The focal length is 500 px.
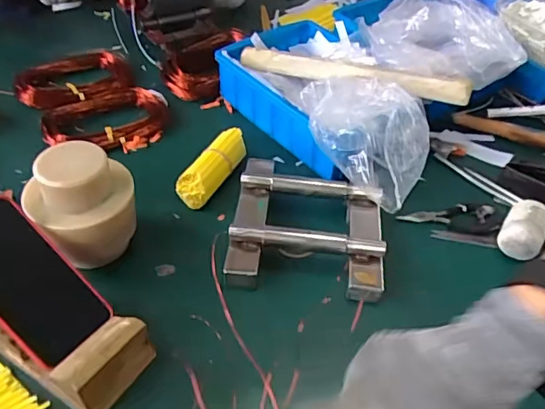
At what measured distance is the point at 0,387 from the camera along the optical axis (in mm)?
458

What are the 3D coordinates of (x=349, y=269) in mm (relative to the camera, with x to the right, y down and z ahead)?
(84, 71, 545)

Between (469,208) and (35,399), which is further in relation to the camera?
(469,208)

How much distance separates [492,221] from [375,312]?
221 mm

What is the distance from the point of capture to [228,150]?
66.8 cm

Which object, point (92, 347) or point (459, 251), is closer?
point (92, 347)

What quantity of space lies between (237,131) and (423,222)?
0.894ft

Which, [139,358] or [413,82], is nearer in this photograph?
[139,358]

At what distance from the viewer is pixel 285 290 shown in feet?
1.804

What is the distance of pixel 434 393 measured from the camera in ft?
0.881

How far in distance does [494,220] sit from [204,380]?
0.414 metres

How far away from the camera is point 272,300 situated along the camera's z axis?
543 millimetres

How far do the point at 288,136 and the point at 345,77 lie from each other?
4.43 inches

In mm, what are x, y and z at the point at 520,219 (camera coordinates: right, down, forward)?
(289, 18, 582)

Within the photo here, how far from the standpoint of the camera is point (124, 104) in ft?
2.498

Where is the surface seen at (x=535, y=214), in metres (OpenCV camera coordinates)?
(0.310, 0.012, 0.588)

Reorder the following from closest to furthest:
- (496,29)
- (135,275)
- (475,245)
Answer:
(135,275) → (475,245) → (496,29)

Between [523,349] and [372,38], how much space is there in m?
0.530

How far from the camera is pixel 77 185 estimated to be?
0.487 metres

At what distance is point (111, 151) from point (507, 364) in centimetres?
56.1

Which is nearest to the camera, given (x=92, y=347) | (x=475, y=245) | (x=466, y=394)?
(x=466, y=394)

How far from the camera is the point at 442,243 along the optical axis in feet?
1.994

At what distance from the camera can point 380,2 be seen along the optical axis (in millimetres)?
858
